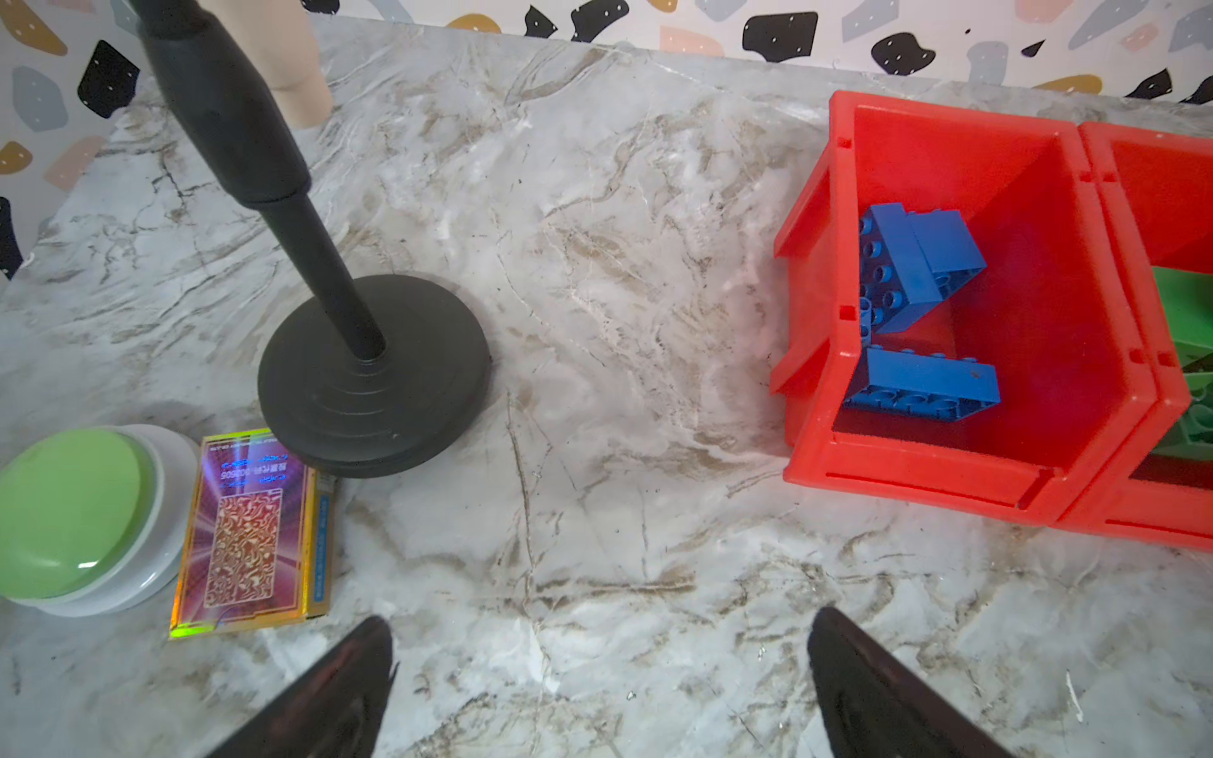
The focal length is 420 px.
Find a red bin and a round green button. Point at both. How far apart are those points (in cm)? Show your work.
Red bin: at (1042, 317), depth ≈ 20.1 cm
Round green button: at (98, 493), depth ≈ 19.1 cm
Difference in the image plane ≈ 44.4 cm
Depth difference = 20.1 - 19.1 = 1.0 cm
Distance = √(difference in the image plane² + depth difference²) = √(44.4² + 1.0²) = 44.4 cm
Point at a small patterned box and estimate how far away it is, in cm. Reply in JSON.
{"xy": [254, 577], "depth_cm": 19.4}
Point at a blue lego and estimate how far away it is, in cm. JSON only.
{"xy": [937, 388], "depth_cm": 21.0}
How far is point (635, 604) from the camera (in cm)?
20.8
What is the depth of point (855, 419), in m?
0.24
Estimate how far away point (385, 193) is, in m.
0.29
